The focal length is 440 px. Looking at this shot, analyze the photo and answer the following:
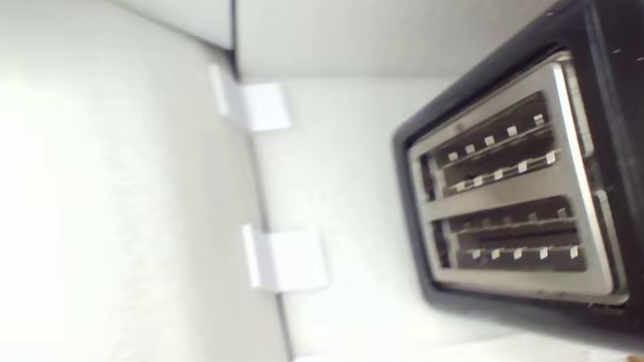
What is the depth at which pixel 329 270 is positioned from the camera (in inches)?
18.70

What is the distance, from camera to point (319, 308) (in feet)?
1.50

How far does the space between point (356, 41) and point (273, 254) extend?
10.39 inches

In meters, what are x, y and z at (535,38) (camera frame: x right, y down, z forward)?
(0.127, -0.084, 0.272)

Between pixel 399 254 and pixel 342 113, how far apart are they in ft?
0.62

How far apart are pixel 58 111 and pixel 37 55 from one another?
0.156ft

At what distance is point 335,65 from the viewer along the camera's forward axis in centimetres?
56.1

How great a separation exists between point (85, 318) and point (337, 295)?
0.854 ft

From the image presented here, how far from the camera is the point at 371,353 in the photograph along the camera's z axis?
0.44 meters

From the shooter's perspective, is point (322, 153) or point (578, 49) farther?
point (322, 153)

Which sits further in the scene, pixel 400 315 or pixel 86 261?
pixel 400 315

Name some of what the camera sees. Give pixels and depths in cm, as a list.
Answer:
- toaster (634,175): 21.4 cm

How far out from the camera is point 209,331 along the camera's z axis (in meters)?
0.34

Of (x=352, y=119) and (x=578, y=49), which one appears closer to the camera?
(x=578, y=49)

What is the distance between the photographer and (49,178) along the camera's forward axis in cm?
28.9

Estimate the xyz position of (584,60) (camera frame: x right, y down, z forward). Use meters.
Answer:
(0.135, -0.062, 0.236)

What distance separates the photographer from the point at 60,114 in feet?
1.04

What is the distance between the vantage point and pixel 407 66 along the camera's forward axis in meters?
0.59
